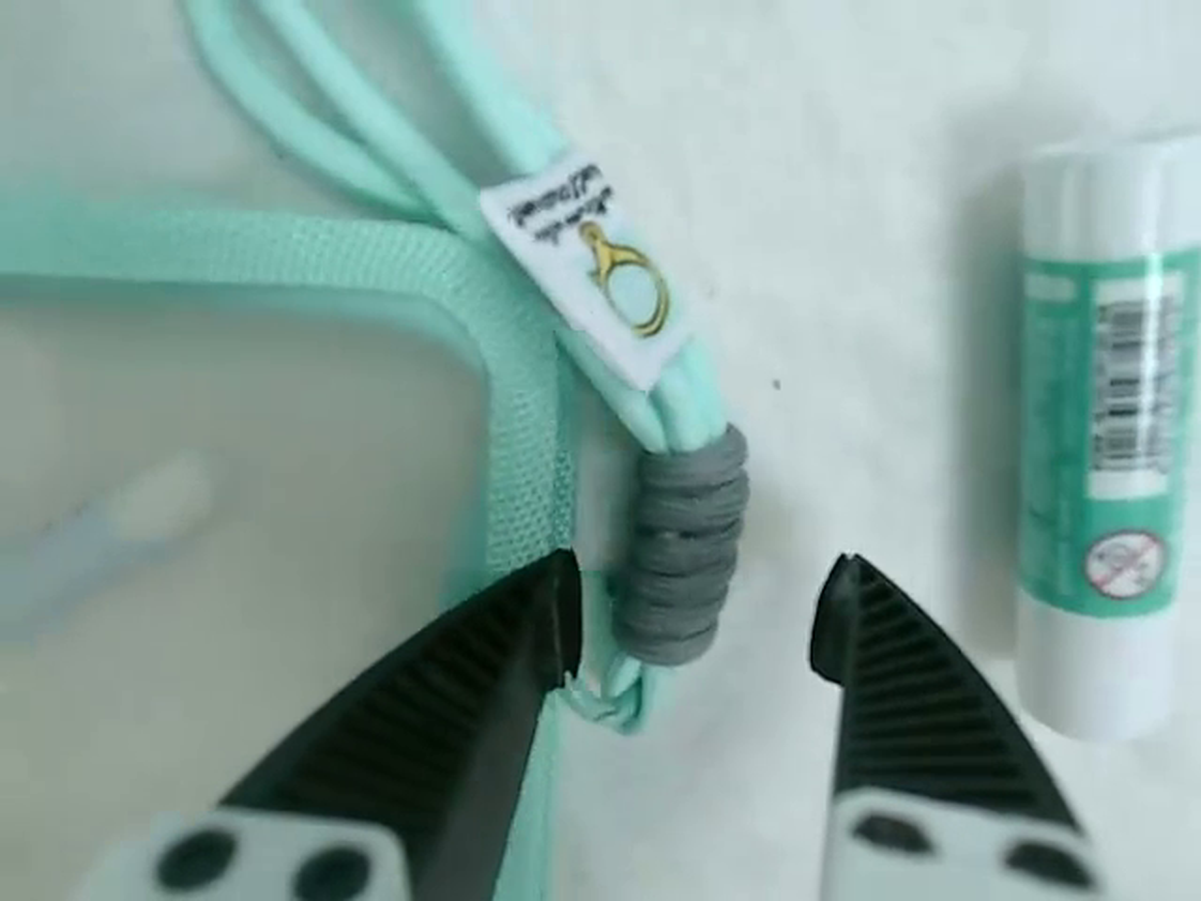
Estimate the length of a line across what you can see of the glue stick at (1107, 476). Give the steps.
Physical size ≈ 8.7 cm
Edge pixels: (1104, 740), (1112, 143)
Size in the image = √((1112 − 1104)² + (740 − 143)²) = 597 px
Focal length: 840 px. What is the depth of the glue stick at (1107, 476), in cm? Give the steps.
Distance from the camera = focal length × physical size / size in the image = 840 × 8.7 / 597 = 12.2 cm
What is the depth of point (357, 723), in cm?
9.5
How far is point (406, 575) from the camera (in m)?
0.146
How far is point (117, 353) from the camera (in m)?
0.132
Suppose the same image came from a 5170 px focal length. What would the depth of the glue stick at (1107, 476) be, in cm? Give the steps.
Distance from the camera = focal length × physical size / size in the image = 5170 × 8.7 / 597 = 75.3 cm
